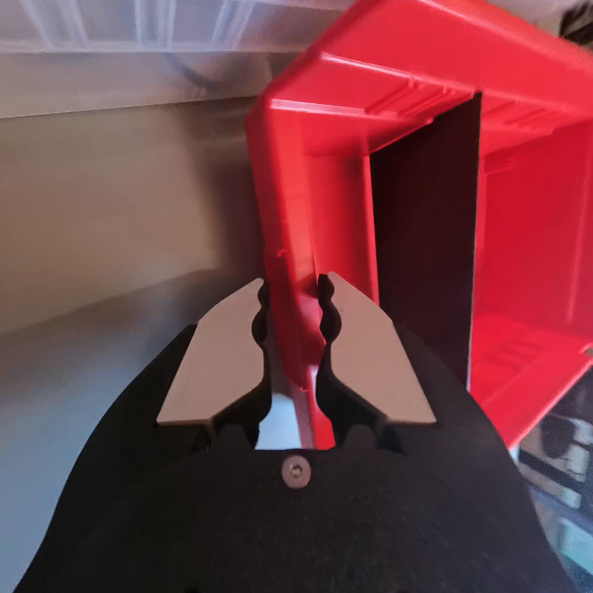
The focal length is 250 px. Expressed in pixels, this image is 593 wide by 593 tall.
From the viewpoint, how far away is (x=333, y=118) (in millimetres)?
121

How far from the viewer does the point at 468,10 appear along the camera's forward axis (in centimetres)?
8.0

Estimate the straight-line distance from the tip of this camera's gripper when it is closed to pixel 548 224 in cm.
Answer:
28.0

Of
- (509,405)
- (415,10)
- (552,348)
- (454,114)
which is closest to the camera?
(415,10)

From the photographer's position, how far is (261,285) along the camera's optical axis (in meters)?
0.118

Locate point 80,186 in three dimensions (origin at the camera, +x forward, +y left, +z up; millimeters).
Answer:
(118, 102, 52)

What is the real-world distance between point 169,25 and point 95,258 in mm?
103

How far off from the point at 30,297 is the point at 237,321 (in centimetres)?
10.3

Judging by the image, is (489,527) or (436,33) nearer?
(489,527)

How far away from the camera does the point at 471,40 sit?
0.301 feet

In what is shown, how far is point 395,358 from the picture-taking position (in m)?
0.080

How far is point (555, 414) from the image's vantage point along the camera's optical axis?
155.8cm

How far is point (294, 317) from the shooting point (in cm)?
13.0

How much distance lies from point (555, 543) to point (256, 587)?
6727 millimetres

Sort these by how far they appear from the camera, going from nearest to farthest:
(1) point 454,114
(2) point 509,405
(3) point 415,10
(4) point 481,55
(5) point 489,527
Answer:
(5) point 489,527, (3) point 415,10, (4) point 481,55, (1) point 454,114, (2) point 509,405

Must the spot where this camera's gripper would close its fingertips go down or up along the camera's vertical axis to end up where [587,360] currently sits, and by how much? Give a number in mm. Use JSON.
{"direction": "down", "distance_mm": 64}

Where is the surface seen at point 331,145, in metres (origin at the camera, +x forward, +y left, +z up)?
(0.152, -0.021, 0.093)

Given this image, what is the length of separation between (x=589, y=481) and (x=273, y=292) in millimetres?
2156

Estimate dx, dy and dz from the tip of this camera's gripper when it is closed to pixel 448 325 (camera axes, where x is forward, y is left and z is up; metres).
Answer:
(0.018, -0.100, -0.027)

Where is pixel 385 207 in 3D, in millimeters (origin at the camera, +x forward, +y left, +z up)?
(186, -67, 67)

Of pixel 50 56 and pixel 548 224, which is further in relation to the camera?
pixel 548 224

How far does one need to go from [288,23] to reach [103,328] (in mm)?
153

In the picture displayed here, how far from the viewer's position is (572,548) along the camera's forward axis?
3.873 metres

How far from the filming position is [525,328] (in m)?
0.272

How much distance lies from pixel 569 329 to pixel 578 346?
2.3 cm

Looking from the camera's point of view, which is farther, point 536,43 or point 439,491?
point 536,43

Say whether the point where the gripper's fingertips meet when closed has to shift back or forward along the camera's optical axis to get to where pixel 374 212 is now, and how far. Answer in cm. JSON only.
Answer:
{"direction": "forward", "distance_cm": 5.1}
